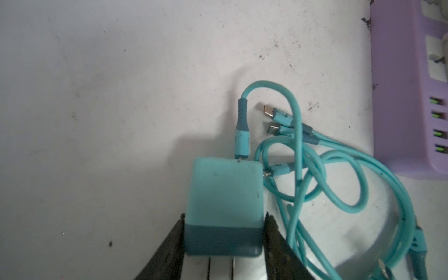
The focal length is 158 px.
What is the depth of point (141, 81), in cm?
11.2
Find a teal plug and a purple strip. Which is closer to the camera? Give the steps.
Teal plug: pixel (224, 189), depth ≈ 8.2 cm
Purple strip: pixel (407, 97), depth ≈ 11.2 cm
Comparison: 8.2 < 11.2
Closer to the camera: teal plug
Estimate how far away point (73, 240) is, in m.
0.091
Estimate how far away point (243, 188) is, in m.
0.083
